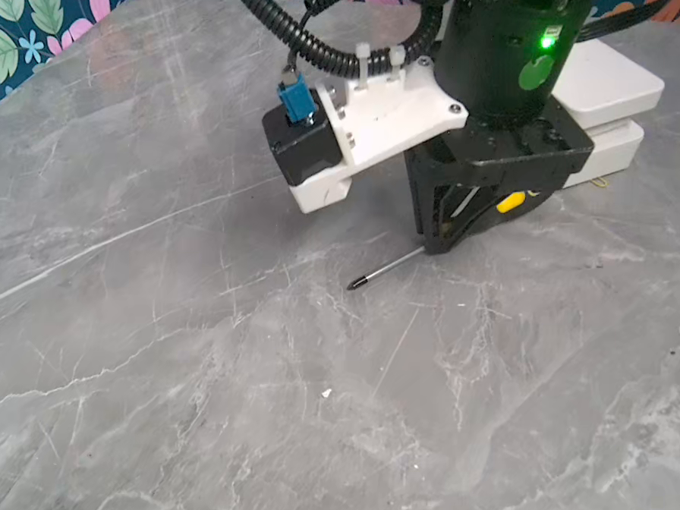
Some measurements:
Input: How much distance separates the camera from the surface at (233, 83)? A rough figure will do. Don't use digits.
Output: Fifty-five centimetres.
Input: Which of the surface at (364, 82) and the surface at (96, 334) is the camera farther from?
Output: The surface at (96, 334).
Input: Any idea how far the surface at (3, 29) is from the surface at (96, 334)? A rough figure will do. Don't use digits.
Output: Forty-four centimetres.
